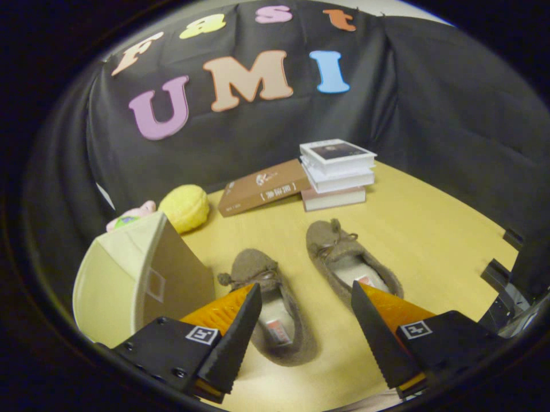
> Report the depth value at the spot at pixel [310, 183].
515mm.
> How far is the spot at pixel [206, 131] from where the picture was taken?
755mm.
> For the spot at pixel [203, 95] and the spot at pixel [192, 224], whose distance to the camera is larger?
The spot at pixel [203, 95].
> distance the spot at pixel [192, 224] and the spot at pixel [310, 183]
356mm.
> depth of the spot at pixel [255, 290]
138mm.
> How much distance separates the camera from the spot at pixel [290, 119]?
808mm.
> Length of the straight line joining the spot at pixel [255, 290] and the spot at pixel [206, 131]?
831mm.
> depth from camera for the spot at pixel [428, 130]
685mm.
